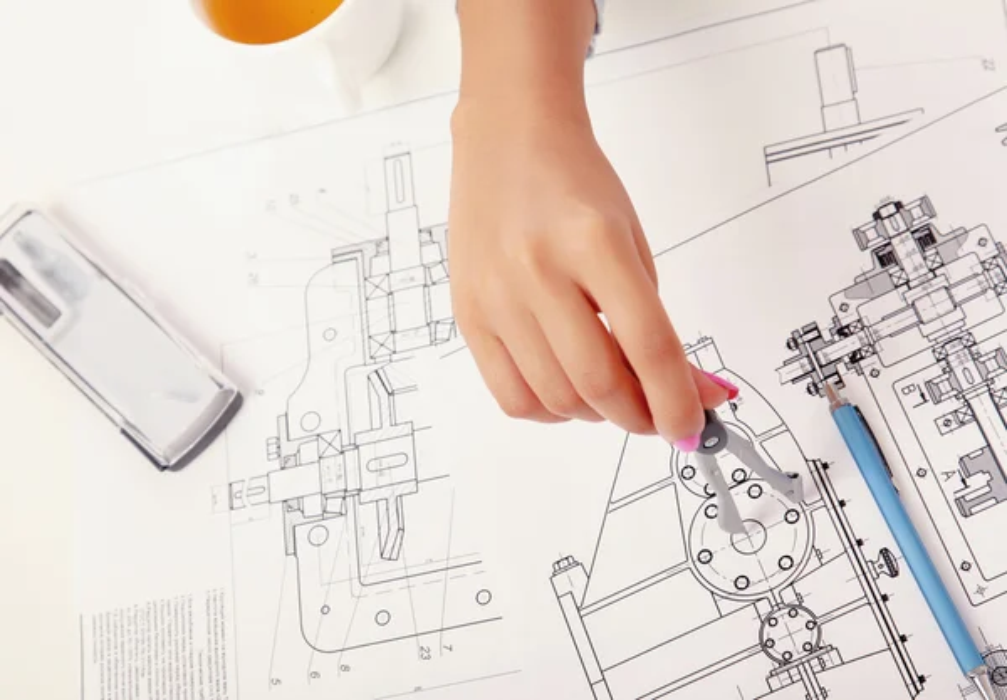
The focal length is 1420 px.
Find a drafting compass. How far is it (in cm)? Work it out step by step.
Location: (749, 459)
Endpoints: (702, 433), (794, 502)
Apparent size = √((794 − 702)² + (502 − 433)²) = 115 px
True size ≈ 5.0 cm
Distance = focal length × true size ÷ apparent size = 1420 × 5.0 ÷ 115 = 61.7 cm
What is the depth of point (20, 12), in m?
0.786
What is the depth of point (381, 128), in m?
0.732
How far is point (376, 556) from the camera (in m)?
0.679
